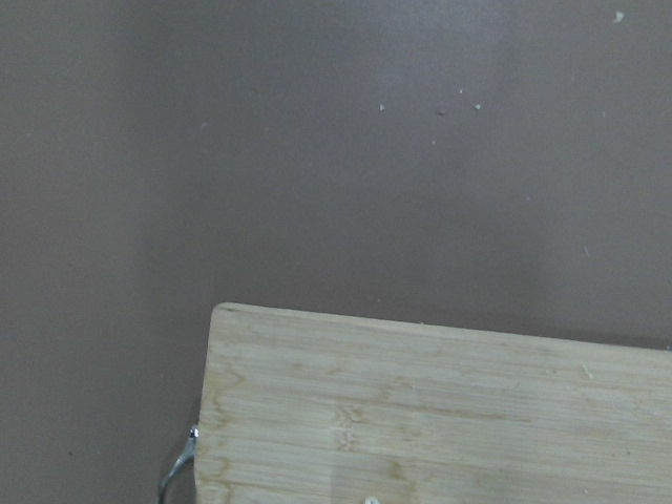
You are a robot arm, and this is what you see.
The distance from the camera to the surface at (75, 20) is 26.6 centimeters.
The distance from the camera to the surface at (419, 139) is 26.0 centimeters.
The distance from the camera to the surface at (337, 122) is 26.1 centimeters.
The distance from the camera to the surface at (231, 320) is 24.1 centimeters.
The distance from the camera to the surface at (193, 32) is 26.5 centimeters.
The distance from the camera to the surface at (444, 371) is 23.8 centimeters.
